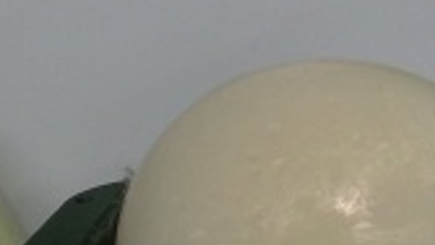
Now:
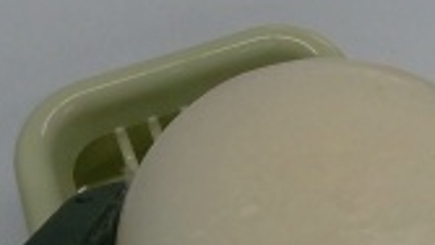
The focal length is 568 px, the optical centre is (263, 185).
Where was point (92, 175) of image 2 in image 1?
out of view
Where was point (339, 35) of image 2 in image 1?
out of view
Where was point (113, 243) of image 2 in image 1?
on the gripper
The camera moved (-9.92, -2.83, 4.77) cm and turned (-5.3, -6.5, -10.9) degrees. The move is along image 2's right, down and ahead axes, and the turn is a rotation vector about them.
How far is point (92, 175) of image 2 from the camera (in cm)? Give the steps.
Match in image 1: out of view, so can't triangulate
Depth ≈ 15.0 cm
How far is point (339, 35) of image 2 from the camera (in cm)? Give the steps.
Match in image 1: out of view, so can't triangulate
Depth ≈ 18.6 cm
